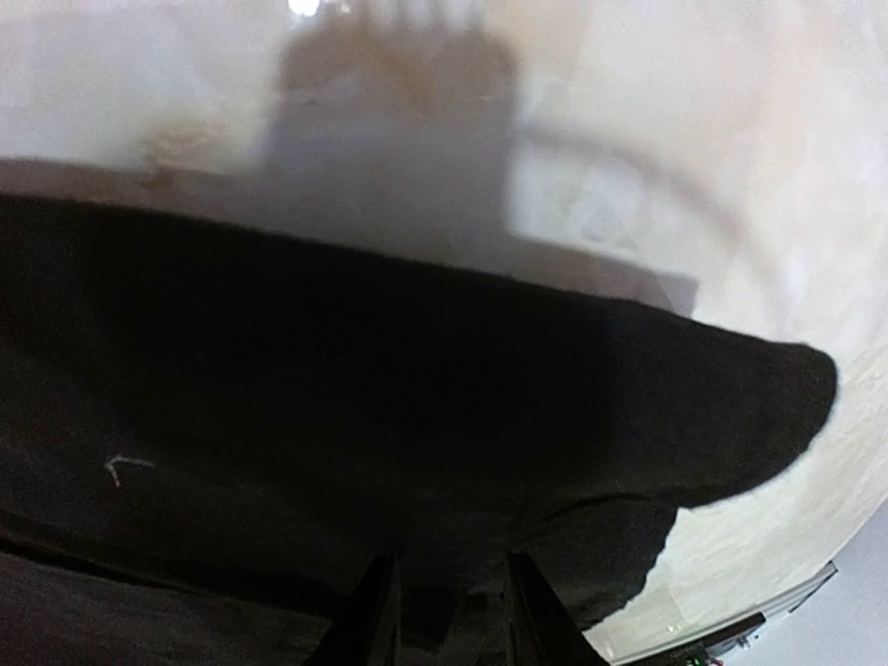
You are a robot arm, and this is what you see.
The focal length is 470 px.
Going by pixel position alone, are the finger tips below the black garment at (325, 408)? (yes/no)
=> Yes.
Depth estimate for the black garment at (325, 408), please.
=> The black garment sits 0.073 metres from the camera.
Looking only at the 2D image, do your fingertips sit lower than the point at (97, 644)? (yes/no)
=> No.
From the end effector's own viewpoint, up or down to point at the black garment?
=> Aiming the end effector at the black garment requires, in the camera image, a move up.
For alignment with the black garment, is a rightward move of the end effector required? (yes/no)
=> No.
